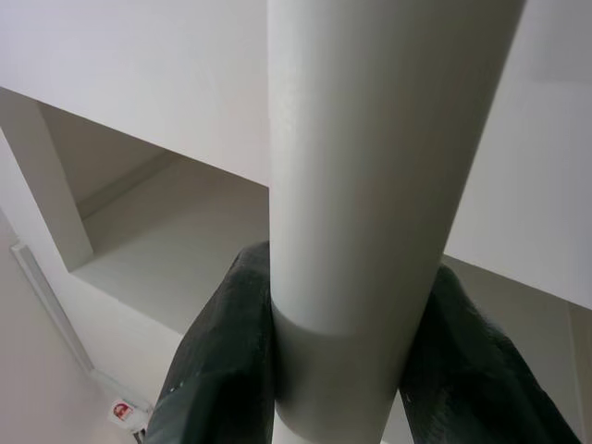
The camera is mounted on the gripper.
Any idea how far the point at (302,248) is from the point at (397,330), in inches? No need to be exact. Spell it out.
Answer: One inch
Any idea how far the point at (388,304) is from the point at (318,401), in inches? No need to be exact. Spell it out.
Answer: One inch
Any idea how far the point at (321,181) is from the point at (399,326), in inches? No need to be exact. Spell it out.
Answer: One inch
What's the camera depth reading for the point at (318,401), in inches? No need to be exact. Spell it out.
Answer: Three inches
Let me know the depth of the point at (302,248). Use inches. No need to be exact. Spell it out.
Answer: Two inches
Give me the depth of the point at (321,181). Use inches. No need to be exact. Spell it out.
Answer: Two inches
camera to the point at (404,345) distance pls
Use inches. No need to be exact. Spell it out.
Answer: Three inches
